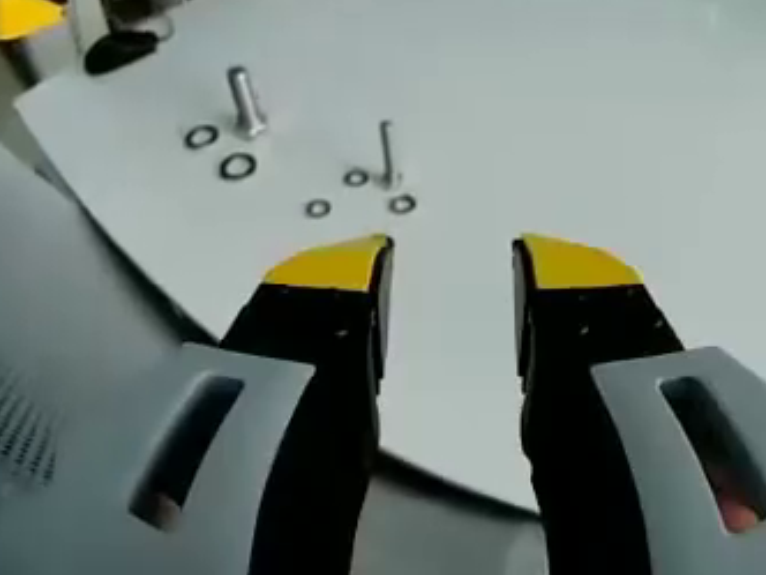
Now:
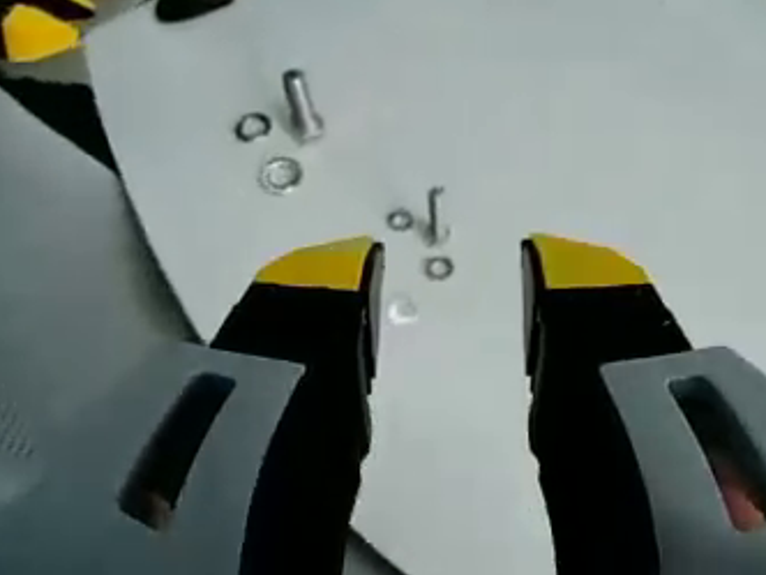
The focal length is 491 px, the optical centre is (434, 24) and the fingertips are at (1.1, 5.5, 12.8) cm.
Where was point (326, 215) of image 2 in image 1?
[286, 192]
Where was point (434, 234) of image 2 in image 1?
[390, 179]
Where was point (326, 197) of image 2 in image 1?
[283, 177]
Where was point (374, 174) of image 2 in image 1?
[324, 147]
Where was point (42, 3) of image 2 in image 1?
out of view
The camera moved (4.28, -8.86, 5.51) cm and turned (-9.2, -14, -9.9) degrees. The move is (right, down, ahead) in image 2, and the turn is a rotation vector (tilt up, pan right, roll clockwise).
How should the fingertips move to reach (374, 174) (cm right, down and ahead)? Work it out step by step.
In image 1: (324, 147)
Lens distortion: small
Without the rotation = (324, 147) rotated by (9.2, 14, 9.9) degrees = (435, 54)
Disparity in y = 54 - 174 = -120 px
Pixels from centre = 54 - 24 = 30 px
Depth = (focal length * move down - pixels from centre * move ahead) / disparity = (491 * (-8.86) - 30 * 5.51) / (-120) = (-4350.26 - 165.3) / (-120) = -4515.56 / (-120) = 37.6 cm
Right of the camera ~ -4.7 cm
Down from the camera ~ 12.0 cm
From the fingertips = (right, down, depth) - fingertips = (-4.7, 12.0, 37.6) - (1.1, 5.5, 12.8) = (-5.8, 6.5, 24.8) cm
Between the fingers? no
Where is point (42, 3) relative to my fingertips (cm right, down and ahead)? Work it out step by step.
In image 1: out of view, so can't triangulate
Estimated depth ~ 22.0 cm
Right of the camera ~ -23.0 cm
Down from the camera ~ -1.2 cm
From the fingertips = (right, down, depth) - fingertips = (-23.0, -1.2, 22.0) - (1.1, 5.5, 12.8) = (-24.1, -6.7, 9.2) cm
Between the fingers? no
